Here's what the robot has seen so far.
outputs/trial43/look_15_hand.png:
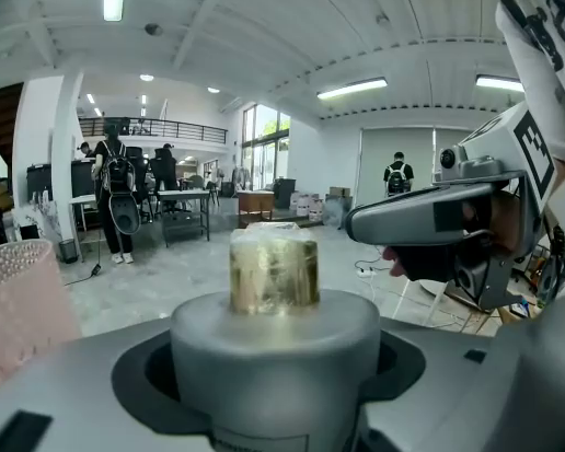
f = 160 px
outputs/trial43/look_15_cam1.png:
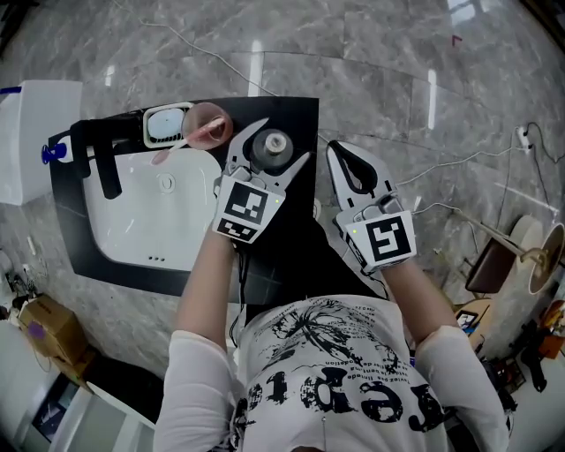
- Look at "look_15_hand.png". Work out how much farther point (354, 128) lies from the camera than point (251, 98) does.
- 3.8 feet.
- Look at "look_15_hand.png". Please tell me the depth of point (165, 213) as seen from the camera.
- 8.4 feet.
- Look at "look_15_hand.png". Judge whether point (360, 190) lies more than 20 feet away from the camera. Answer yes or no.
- No.
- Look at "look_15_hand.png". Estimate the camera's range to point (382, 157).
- 13.2 feet.
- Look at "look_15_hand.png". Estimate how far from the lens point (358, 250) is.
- 9.9 feet.
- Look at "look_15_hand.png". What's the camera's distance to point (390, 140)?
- 12.4 feet.
